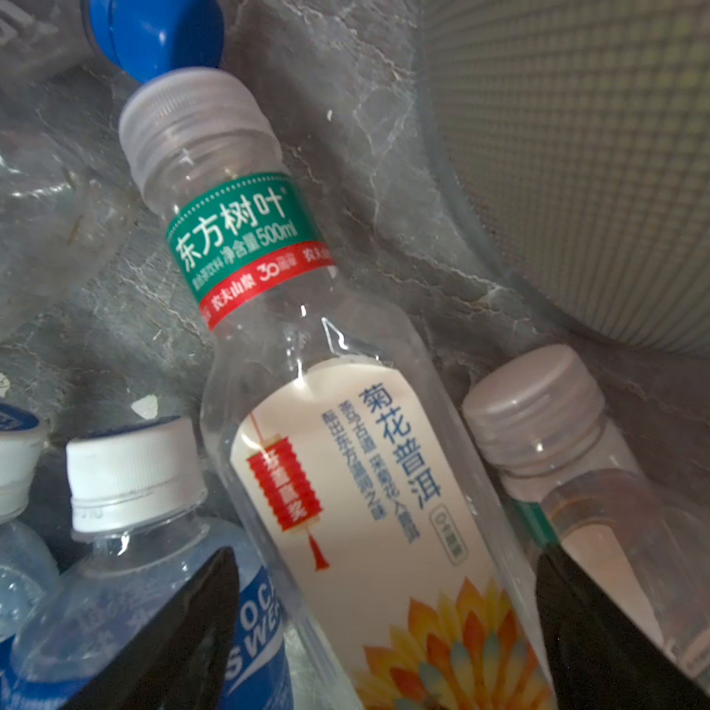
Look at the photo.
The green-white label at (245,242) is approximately 4 cm in width.
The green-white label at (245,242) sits 10 cm from the camera.
